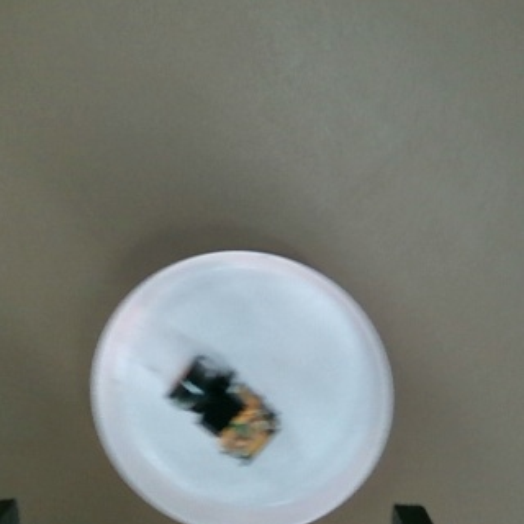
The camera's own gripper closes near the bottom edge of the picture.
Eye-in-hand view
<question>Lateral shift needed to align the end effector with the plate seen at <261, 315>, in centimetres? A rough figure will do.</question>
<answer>That's 2 centimetres to the right.</answer>
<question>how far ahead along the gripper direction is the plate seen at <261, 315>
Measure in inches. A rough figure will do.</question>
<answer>I'd say 9 inches.</answer>
